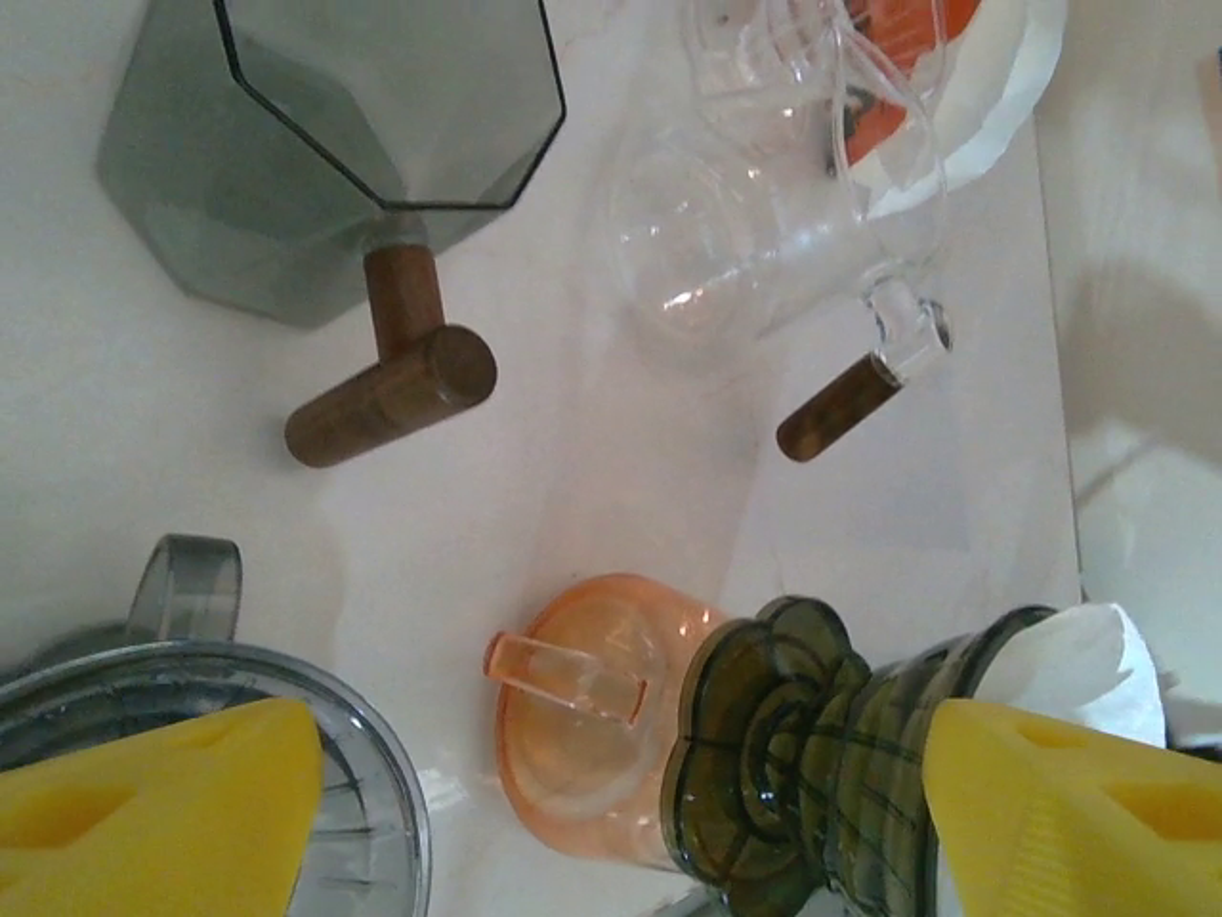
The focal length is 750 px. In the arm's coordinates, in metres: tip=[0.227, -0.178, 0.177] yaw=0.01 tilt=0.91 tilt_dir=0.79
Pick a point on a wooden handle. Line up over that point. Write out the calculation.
Wooden handle: pixel (403, 388)
Where the gripper would land: (240, 641)
Error right in the picture ≈ 0.008 m
Error up in the picture ≈ 0.060 m
Picture right, in the arm's axes = (cos(yaw), sin(yaw)) = (cos(0.01), sin(0.01)) = (1.000, 0.010)
Picture up, in the arm's axes = (-sin(yaw), cos(yaw)) = (-0.010, 1.000)
Move = error right × picture right + error up × picture up = 0.008 × (1.000, 0.010) + 0.060 × (-0.010, 1.000) = (0.007, 0.060) m
Goal = tip + move = (0.227, -0.178) + (0.007, 0.060) = (0.234, -0.118) m
Distance to move = √(0.007² + 0.060²) = 0.060 m
Already lined up (within 0.02 m)? 0.060 ≥ 0.02, so no
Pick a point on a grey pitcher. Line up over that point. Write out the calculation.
Grey pitcher: pixel (359, 788)
Where the gripper would land: (240, 641)
Error right in the picture ≈ 0.005 m
Error up in the picture ≈ -0.026 m
Picture right, in the arm's axes = (cos(yaw), sin(yaw)) = (cos(0.01), sin(0.01)) = (1.000, 0.010)
Picture up, in the arm's axes = (-sin(yaw), cos(yaw)) = (-0.010, 1.000)
Move = error right × picture right + error up × picture up = 0.005 × (1.000, 0.010) + (-0.026) × (-0.010, 1.000) = (0.005, -0.026) m
Goal = tip + move = (0.227, -0.178) + (0.005, -0.026) = (0.232, -0.204) m
Distance to move = √(0.005² + (-0.026)²) = 0.026 m
Already lined up (within 0.02 m)? 0.026 ≥ 0.02, so no
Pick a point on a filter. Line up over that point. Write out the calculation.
Filter: pixel (1081, 660)
Where the gripper would land: (240, 641)
Error right in the picture ≈ 0.126 m
Error up in the picture ≈ -0.001 m
Picture right, in the arm's axes = (cos(yaw), sin(yaw)) = (cos(0.01), sin(0.01)) = (1.000, 0.010)
Picture up, in the arm's axes = (-sin(yaw), cos(yaw)) = (-0.010, 1.000)
Move = error right × picture right + error up × picture up = 0.126 × (1.000, 0.010) + (-0.001) × (-0.010, 1.000) = (0.126, 0.000) m
Goal = tip + move = (0.227, -0.178) + (0.126, 0.000) = (0.353, -0.178) m
Distance to move = √(0.126² + 0.000²) = 0.126 m
Already lined up (within 0.02 m)? 0.126 ≥ 0.02, so no
